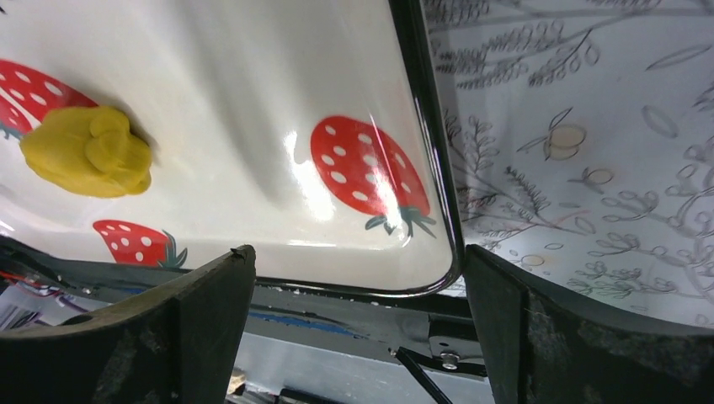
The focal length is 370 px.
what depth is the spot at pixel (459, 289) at 196 mm
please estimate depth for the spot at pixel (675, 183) 109 mm
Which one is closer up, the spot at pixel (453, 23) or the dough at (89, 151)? the spot at pixel (453, 23)
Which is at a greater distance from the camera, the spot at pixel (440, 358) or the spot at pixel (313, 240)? the spot at pixel (440, 358)
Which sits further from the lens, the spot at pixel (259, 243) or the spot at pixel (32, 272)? the spot at pixel (32, 272)
